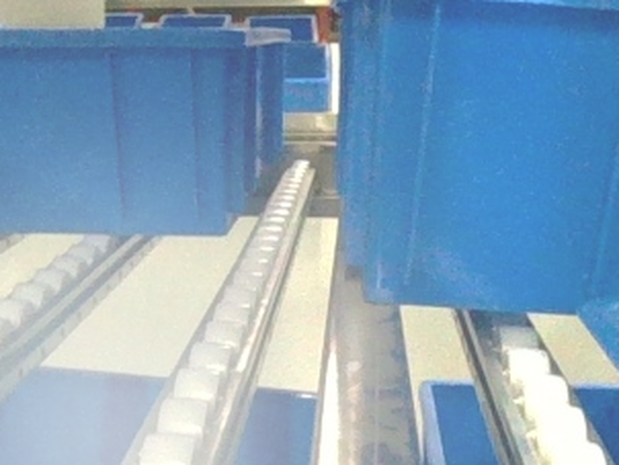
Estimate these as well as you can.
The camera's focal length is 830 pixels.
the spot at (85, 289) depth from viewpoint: 24.7 inches
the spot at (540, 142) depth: 16.7 inches
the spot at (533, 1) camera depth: 15.7 inches
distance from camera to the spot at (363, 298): 18.2 inches
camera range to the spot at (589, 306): 17.2 inches
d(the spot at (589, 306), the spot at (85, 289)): 14.6 inches
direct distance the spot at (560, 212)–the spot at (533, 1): 4.2 inches
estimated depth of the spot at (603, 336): 15.6 inches
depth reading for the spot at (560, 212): 17.1 inches
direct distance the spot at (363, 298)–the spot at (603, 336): 5.2 inches
